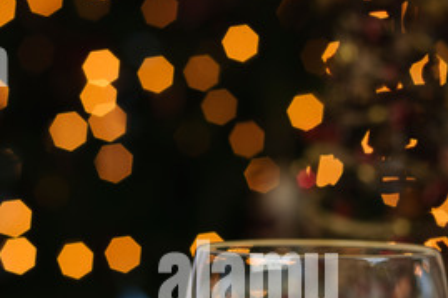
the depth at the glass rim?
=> approximately 18.8 in
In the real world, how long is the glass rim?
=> approximately 2.9 in
